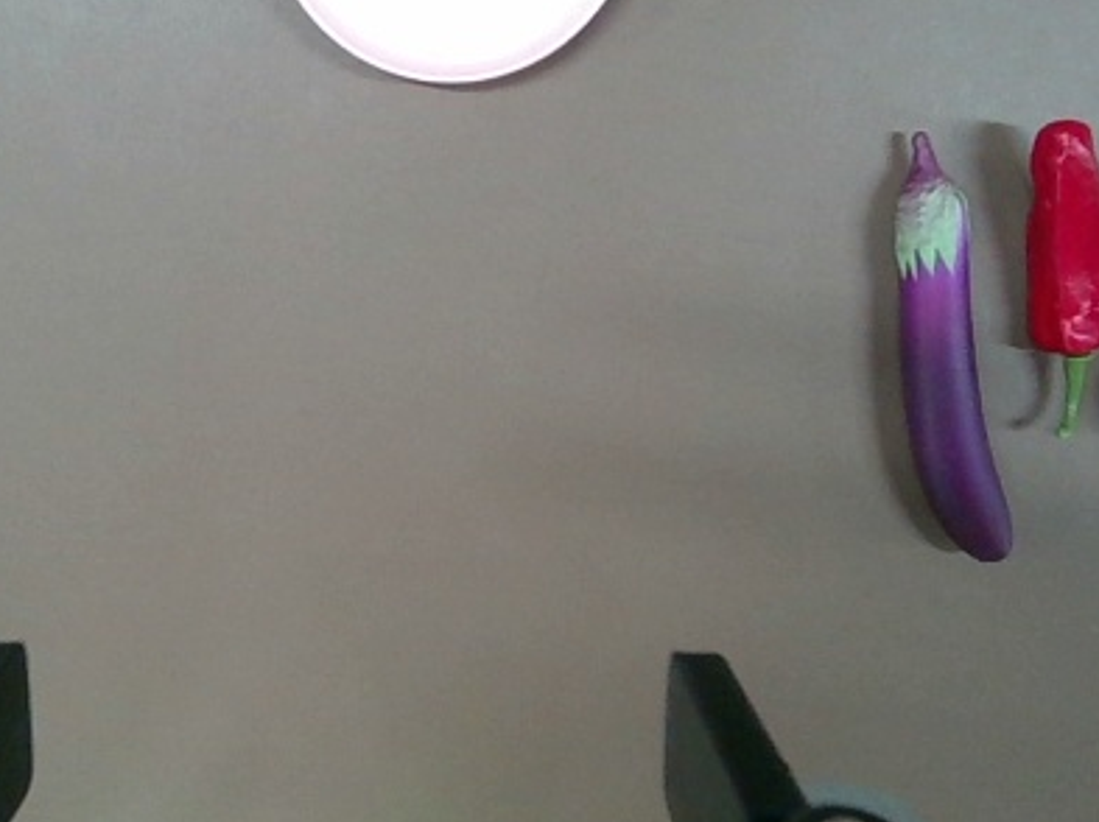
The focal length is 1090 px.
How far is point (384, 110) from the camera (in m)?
0.616
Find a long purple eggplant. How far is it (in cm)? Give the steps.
Position in the image: (946, 420)
Edge pixels: (912, 136), (970, 554)
Span in pixels = √((970 − 912)² + (554 − 136)²) = 422 px
Actual span ≈ 24.4 cm
Distance = focal length × actual span / span in pixels = 1090 × 24.4 / 422 = 63.0 cm
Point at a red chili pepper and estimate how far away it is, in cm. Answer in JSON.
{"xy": [1069, 211], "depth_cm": 57.9}
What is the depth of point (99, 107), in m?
0.622
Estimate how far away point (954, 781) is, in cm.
67.1
